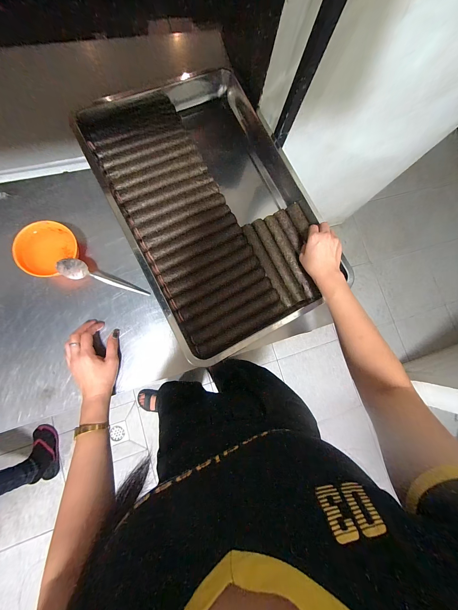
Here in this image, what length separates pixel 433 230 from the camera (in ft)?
5.110

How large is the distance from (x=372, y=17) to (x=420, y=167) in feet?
4.598

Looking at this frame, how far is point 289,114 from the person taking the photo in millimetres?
485

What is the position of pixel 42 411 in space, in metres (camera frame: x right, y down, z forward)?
(-0.347, 0.198, 0.423)

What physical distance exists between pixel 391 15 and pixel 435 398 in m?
1.340

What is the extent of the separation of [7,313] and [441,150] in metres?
2.230

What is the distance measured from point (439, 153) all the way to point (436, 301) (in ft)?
2.998

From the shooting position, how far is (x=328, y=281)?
1.361 feet

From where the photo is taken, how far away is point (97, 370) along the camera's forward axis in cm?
40.1

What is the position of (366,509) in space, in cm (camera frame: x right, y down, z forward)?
(9.6, 14.3, 16.0)

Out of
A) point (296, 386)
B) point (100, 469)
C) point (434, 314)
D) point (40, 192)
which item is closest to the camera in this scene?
point (100, 469)

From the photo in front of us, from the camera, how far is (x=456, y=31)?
19.66 inches

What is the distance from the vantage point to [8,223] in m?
0.470

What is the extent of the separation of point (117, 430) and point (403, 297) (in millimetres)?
1827

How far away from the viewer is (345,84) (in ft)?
1.706

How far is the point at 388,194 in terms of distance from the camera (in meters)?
1.433

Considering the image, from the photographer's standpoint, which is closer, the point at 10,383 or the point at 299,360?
the point at 10,383

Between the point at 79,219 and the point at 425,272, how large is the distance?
1.868 metres

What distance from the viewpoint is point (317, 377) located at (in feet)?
4.284

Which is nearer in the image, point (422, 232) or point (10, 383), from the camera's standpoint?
point (10, 383)

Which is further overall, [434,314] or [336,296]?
[434,314]

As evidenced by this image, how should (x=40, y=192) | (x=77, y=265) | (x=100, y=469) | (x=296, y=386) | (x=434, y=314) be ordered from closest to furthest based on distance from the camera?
(x=100, y=469) < (x=77, y=265) < (x=40, y=192) < (x=296, y=386) < (x=434, y=314)

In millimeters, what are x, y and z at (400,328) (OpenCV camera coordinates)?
(1075, 144, 1428)
